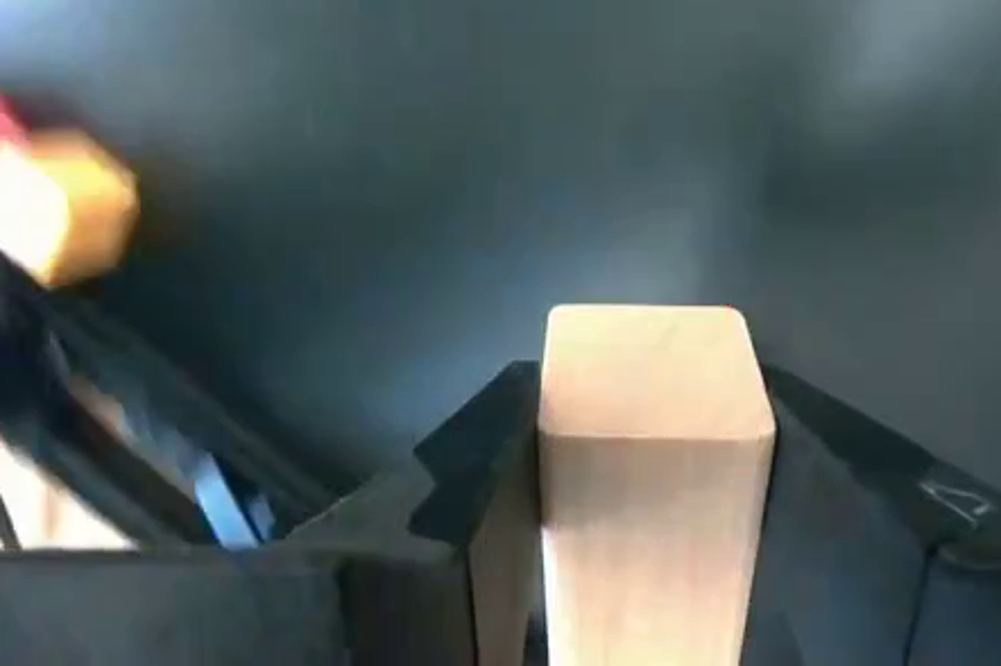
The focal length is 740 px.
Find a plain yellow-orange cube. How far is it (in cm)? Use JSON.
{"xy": [60, 198], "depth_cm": 23.3}
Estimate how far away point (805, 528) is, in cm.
8.2
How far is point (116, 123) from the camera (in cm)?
24.3
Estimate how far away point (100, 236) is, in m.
0.249
